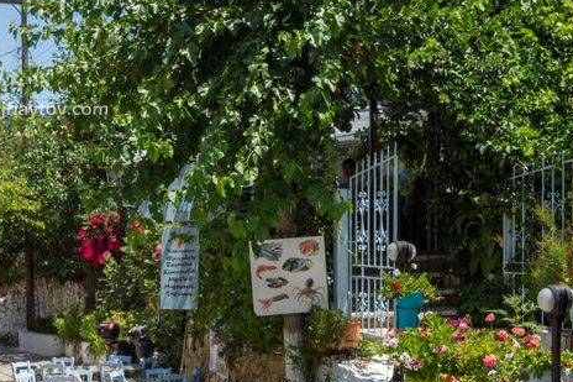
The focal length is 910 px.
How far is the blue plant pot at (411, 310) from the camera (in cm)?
886.7
